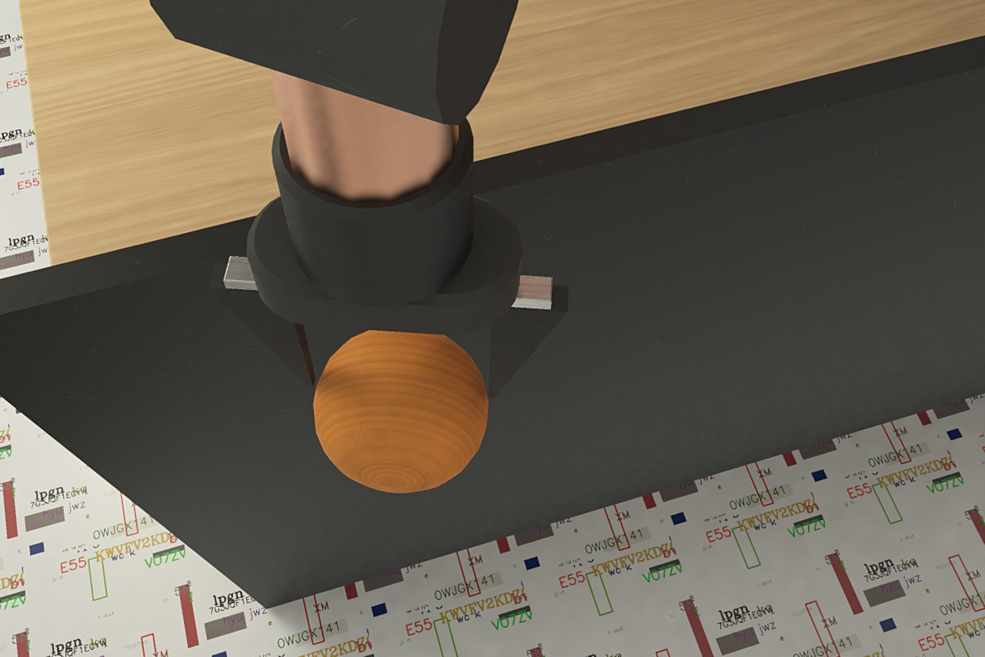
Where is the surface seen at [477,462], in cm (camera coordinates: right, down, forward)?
(-1.4, 12.5, 90.5)

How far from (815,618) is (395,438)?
3.043ft

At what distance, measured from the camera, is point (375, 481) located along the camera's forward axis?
439 mm

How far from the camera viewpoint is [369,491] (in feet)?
2.901

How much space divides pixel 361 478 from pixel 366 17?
25.9cm

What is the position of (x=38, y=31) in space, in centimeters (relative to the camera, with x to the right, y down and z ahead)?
(-34.7, -22.7, 74.0)

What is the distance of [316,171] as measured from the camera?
29.4cm

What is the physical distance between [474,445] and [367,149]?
0.645ft

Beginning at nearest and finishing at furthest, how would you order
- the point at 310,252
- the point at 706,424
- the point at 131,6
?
the point at 310,252 → the point at 131,6 → the point at 706,424

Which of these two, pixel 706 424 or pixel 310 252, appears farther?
pixel 706 424

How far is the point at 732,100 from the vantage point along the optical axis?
0.522 m

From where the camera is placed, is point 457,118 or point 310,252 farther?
point 310,252

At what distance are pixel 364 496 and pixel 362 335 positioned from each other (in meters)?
0.477

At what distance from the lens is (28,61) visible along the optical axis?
727 millimetres

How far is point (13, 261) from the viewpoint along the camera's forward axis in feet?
4.542

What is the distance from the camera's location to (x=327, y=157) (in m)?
0.286

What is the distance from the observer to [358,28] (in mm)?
229

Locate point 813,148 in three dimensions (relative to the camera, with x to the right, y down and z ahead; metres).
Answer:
(0.185, -0.104, 0.559)

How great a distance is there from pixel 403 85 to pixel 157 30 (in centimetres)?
58.0

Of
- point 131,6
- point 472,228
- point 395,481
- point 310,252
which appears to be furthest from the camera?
point 131,6

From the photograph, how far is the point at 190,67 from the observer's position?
725 millimetres

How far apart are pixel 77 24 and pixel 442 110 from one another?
0.609m

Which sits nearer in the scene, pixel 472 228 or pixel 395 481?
pixel 472 228
